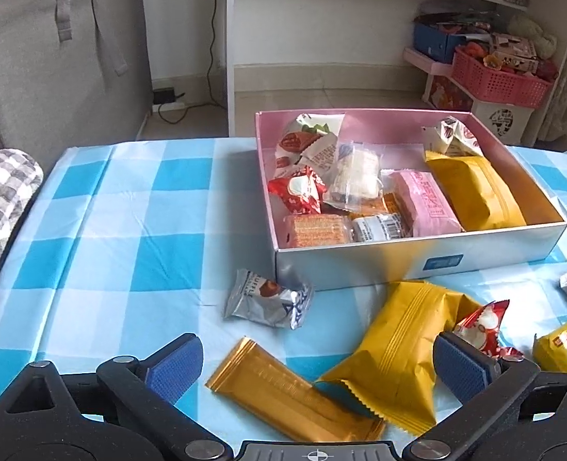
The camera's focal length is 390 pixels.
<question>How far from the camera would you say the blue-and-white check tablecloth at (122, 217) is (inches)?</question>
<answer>About 12.6 inches.</answer>
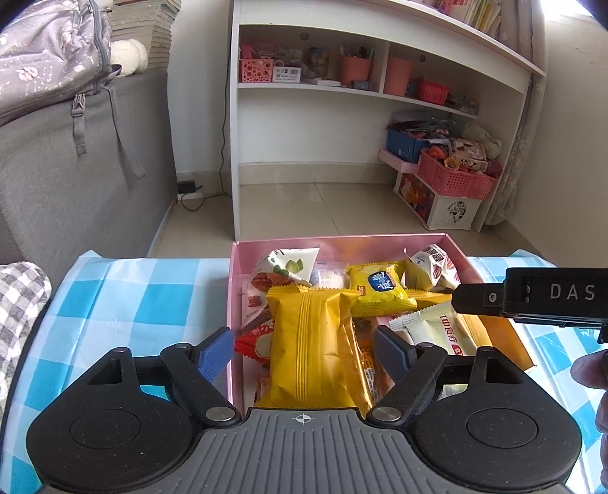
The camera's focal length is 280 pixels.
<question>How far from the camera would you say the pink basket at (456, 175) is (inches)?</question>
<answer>About 33.0 inches.</answer>
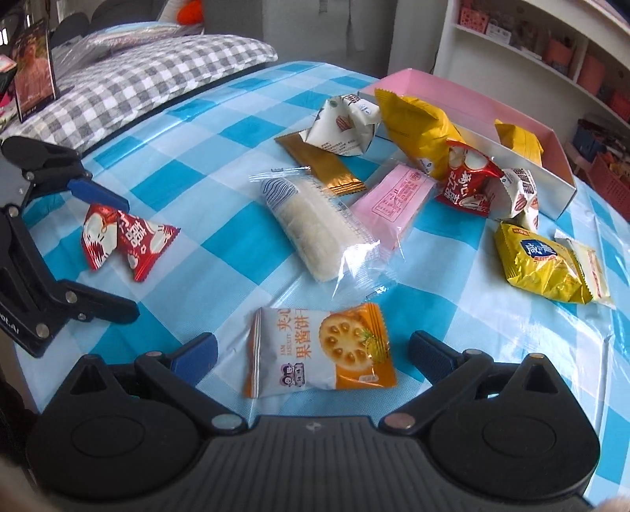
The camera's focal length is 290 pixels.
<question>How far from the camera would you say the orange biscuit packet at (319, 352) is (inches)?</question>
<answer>About 5.5 inches.</answer>
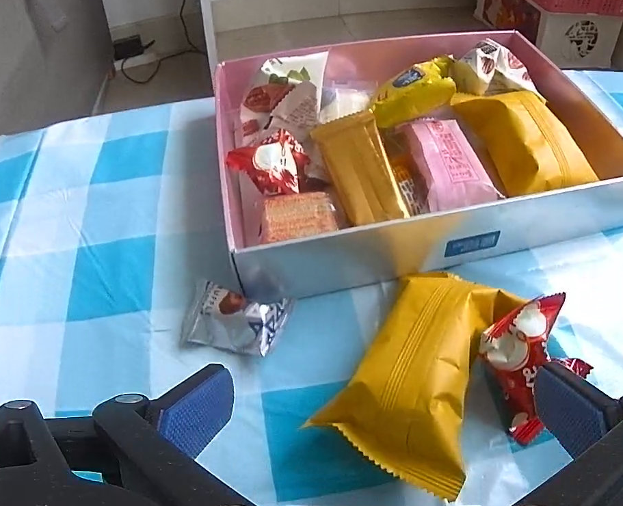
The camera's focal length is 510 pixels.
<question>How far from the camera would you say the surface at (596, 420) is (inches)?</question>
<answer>About 3.6 inches.</answer>
